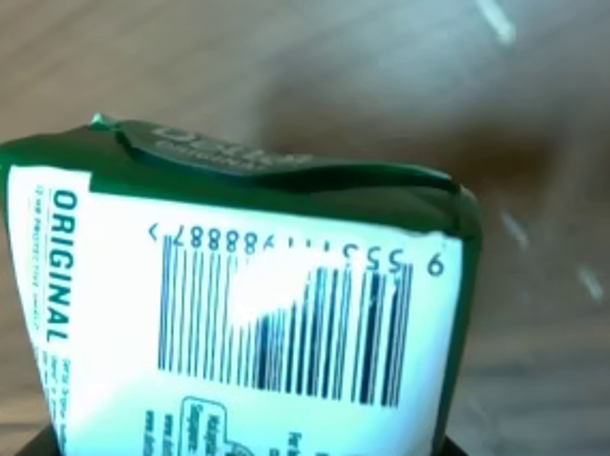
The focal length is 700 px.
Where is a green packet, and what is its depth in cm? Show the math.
Pixel: (245, 277)
Edges: (37, 358), (459, 358)
Size in pixels = 459 − 37 = 422 px
Real size ≈ 4.3 cm
Distance from the camera = focal length × real size / size in pixels = 700 × 4.3 / 422 = 7.1 cm
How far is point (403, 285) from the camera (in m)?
0.07
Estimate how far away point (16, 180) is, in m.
0.07
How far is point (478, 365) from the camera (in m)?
0.14
